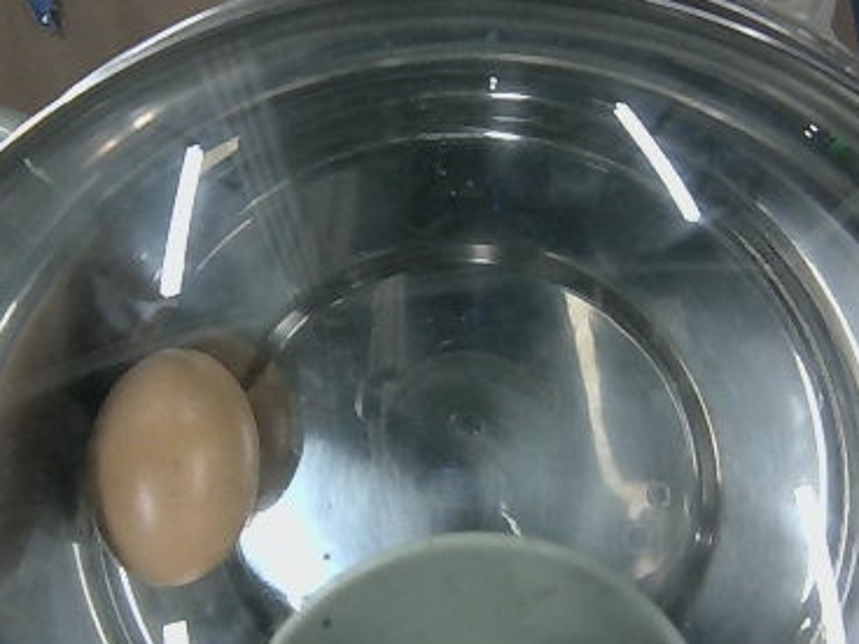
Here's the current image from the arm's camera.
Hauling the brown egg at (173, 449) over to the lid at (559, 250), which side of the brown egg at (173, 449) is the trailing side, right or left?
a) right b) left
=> b)
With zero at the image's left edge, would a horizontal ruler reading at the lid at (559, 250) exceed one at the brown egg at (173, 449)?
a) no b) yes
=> b)
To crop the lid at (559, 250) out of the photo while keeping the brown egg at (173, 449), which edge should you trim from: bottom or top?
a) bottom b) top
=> b)
